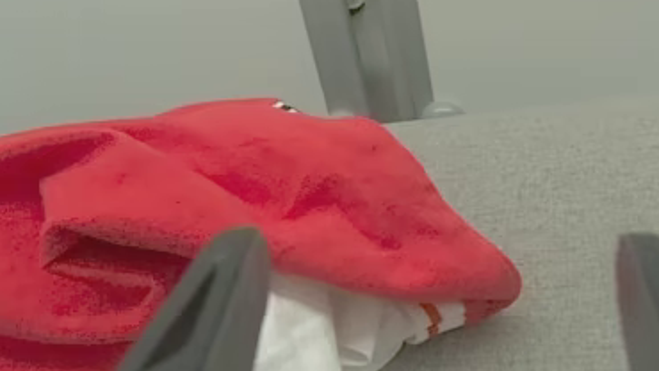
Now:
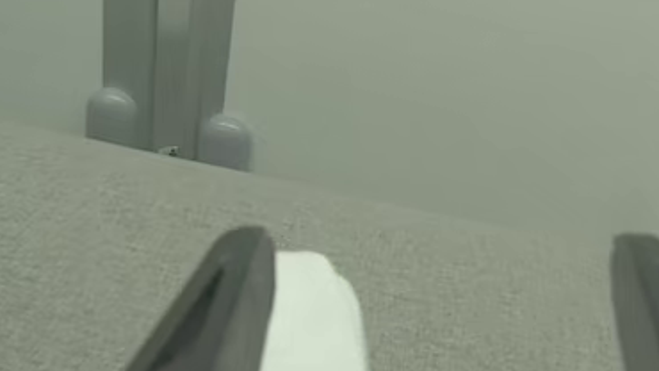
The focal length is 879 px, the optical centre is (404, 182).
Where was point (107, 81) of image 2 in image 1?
[329, 98]
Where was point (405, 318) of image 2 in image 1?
out of view
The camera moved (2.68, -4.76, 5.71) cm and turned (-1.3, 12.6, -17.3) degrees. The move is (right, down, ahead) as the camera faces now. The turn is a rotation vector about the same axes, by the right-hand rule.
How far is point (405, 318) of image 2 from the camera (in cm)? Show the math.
Same point in image 1: out of view, so can't triangulate
Depth by eye ≈ 32.1 cm
